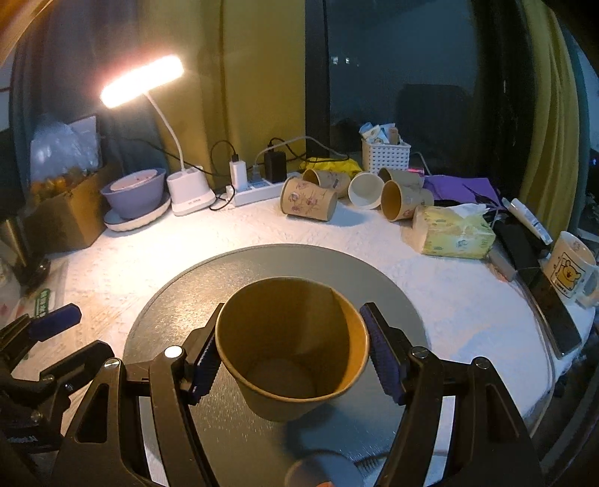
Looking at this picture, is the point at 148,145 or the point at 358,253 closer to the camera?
the point at 358,253

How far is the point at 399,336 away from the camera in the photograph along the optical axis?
0.08 metres

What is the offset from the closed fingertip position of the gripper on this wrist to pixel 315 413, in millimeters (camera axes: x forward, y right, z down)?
(12, 13, 91)

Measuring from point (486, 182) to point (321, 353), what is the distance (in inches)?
22.96

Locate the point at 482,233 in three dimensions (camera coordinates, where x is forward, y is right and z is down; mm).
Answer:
(251, 267, -16)

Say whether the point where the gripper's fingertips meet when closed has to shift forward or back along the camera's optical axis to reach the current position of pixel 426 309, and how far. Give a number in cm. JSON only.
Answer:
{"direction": "forward", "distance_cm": 8.9}

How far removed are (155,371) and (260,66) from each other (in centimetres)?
51.8

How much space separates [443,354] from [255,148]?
1.670 ft

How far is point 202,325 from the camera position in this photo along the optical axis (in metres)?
0.22

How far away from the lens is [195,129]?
0.42m

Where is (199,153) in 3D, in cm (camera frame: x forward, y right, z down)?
(46.0, -22.0, -20.5)

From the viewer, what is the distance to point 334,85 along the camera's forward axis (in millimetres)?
480

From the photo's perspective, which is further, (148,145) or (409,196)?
(148,145)

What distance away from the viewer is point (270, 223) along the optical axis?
1.308 feet

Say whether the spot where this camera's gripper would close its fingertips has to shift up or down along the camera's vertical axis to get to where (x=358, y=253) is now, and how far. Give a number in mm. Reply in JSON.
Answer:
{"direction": "up", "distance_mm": 24}

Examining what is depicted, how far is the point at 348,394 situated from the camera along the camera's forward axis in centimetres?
15.3

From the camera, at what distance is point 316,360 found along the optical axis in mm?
131

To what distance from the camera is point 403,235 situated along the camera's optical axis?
13.61 inches

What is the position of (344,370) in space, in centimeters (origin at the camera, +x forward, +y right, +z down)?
(9.8, 2.3, 6.1)

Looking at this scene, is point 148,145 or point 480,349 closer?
point 480,349

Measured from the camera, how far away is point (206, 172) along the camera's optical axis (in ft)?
1.53

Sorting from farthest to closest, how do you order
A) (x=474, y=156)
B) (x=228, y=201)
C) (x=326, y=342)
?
(x=474, y=156) > (x=228, y=201) > (x=326, y=342)

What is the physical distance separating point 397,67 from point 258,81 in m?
0.43

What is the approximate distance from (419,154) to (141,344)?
1.986ft

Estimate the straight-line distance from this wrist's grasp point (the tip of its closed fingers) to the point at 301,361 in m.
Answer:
0.04

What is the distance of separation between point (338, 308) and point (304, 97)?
48.2 centimetres

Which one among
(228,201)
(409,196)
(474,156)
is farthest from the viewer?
(474,156)
